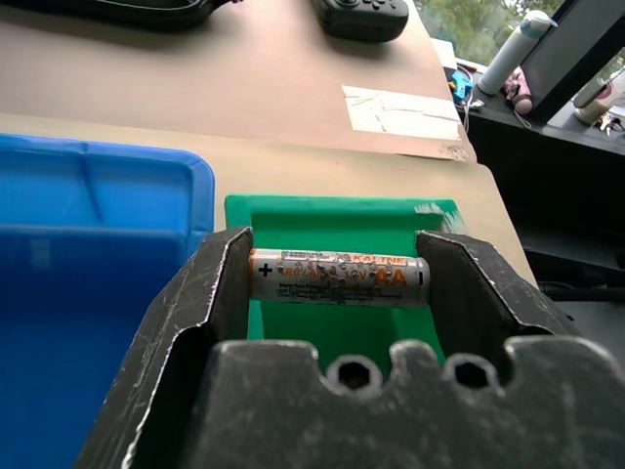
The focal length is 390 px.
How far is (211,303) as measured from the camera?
0.210ft

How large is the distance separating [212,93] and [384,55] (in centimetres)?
19.6

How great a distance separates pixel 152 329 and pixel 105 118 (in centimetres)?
22.6

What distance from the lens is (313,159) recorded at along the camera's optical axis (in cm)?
26.7

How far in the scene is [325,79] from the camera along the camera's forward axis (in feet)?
1.104

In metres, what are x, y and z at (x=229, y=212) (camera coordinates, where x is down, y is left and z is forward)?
(-0.009, 0.031, 0.154)

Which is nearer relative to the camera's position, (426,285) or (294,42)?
(426,285)

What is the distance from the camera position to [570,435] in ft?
0.162

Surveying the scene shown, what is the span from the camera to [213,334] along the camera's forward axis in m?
0.062

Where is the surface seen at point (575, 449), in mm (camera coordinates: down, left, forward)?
(27, -34, 48)

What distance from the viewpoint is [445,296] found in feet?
0.287

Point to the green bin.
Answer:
(332, 210)

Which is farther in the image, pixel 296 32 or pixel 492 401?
pixel 296 32

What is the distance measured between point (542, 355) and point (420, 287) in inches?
1.50

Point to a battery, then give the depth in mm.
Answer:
(338, 277), 98 mm

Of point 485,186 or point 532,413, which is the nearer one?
point 532,413

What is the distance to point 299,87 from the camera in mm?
318

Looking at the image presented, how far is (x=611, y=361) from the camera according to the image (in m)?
0.060

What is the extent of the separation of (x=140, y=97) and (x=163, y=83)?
2.3 centimetres
